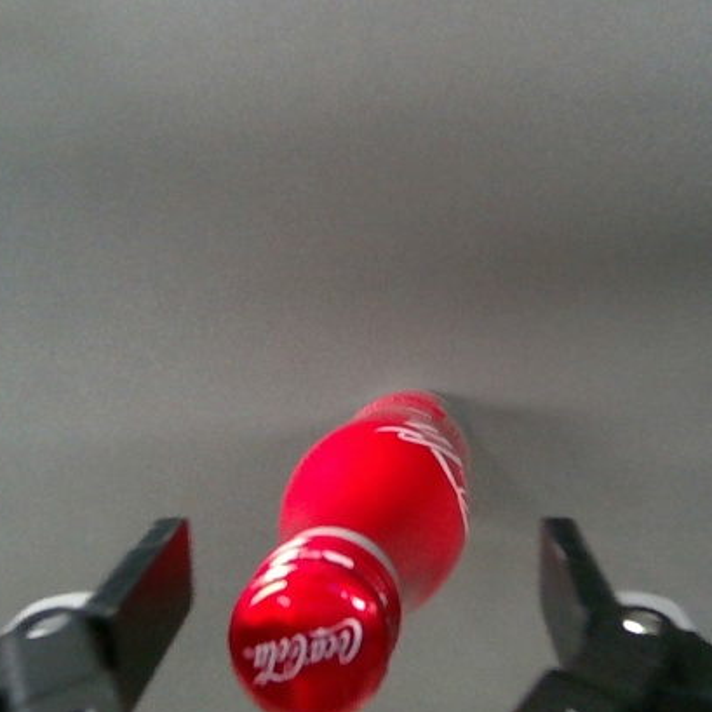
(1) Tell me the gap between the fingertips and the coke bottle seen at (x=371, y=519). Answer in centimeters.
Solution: About 2 cm
